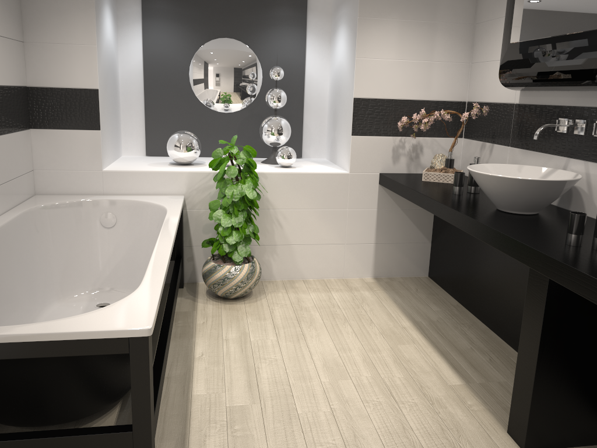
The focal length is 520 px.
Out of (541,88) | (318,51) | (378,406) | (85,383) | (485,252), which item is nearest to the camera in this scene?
(85,383)

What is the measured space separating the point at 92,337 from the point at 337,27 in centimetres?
339

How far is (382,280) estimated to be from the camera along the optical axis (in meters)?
4.09

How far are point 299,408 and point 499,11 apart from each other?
2.86 meters

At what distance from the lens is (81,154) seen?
357 cm

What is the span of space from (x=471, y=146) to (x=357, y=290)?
4.52ft

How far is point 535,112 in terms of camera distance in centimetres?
312

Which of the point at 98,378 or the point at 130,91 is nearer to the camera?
the point at 98,378

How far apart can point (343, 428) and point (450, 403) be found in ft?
1.87

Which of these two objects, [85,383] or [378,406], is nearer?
[85,383]

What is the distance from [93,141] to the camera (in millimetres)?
3564

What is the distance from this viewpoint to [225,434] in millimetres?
2186

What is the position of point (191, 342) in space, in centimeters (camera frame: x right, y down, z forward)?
(-62, 78, 297)

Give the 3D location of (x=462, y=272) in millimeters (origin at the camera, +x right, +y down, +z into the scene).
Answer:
(1156, 458, 3639)

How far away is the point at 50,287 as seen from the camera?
3.31 metres

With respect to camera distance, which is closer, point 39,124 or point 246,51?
point 39,124

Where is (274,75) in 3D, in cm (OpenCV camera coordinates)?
(-19, -105, 412)

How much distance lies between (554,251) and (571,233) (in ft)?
0.48

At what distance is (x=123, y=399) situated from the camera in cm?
241

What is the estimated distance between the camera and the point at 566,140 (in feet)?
9.33

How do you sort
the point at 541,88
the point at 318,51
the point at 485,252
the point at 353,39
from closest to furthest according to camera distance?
1. the point at 541,88
2. the point at 485,252
3. the point at 353,39
4. the point at 318,51

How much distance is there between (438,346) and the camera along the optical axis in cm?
303

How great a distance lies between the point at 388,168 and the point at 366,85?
65 centimetres
